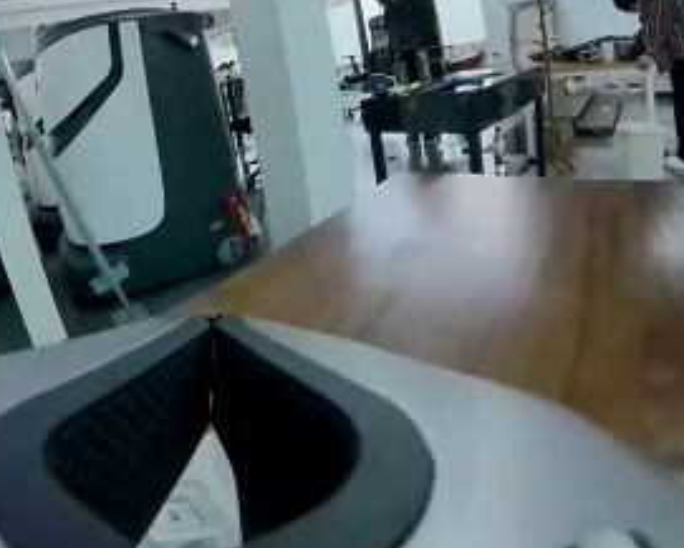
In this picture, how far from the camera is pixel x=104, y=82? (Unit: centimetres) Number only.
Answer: 94.7
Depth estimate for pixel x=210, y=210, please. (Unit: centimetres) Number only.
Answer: 134.1
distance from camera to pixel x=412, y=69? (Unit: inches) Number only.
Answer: 68.5
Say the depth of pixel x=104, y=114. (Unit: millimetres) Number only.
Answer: 986
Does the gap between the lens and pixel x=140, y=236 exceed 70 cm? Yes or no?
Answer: Yes
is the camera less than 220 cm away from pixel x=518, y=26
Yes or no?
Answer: No
